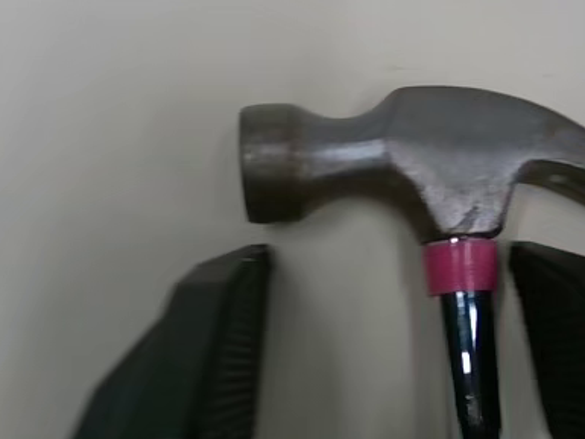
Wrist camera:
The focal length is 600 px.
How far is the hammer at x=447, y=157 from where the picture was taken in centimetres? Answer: 9.3
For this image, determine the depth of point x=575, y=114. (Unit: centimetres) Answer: 11.1
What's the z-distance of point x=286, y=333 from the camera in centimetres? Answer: 10.6
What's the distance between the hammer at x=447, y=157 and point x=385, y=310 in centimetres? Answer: 3.0
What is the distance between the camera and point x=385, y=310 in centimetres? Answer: 10.6
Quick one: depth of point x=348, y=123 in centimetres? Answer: 9.7
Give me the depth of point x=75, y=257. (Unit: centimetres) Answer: 11.3
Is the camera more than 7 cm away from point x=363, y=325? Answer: yes
